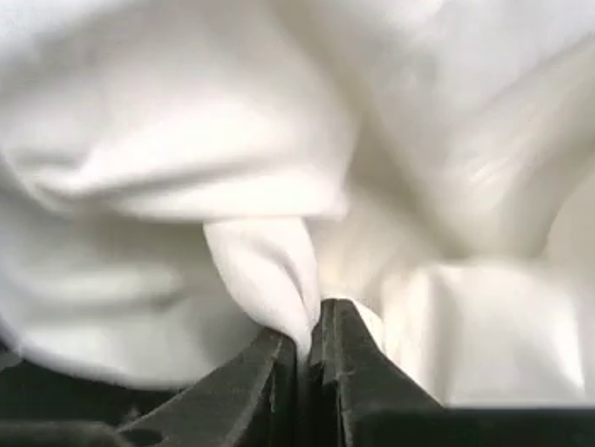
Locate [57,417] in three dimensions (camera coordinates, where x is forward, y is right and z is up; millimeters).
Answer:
(220, -77, -62)

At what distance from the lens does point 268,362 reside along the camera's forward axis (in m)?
0.103

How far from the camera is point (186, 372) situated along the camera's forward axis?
0.169 metres

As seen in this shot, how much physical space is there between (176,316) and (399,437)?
13.6 centimetres

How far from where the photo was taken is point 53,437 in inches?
1.32

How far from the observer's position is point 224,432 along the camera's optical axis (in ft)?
0.248

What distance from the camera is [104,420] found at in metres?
0.220

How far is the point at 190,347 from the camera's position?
0.168 metres

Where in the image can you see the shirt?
(363,43)

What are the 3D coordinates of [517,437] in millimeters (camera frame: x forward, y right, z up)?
(32, 11, -11)

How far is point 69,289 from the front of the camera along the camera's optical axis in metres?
0.172

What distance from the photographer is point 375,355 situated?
0.105 metres
